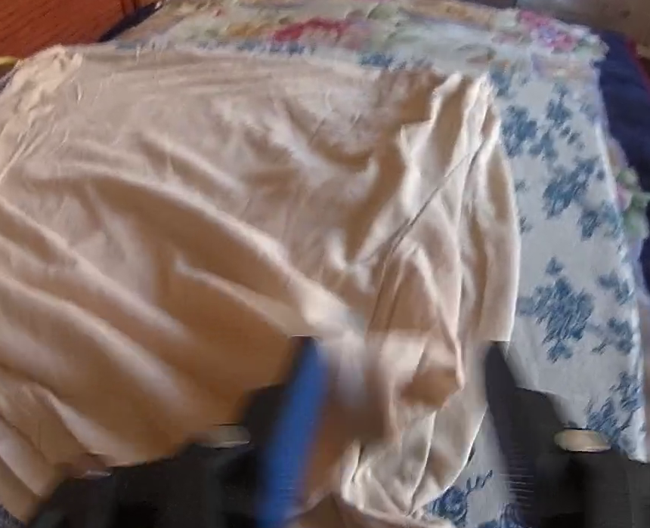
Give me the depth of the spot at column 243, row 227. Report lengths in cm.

23.9 centimetres

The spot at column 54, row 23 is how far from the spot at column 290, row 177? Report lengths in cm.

116.6 centimetres

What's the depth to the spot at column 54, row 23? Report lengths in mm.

974 millimetres

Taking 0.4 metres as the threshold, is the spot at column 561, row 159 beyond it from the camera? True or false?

false

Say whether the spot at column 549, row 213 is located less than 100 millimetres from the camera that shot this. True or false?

false

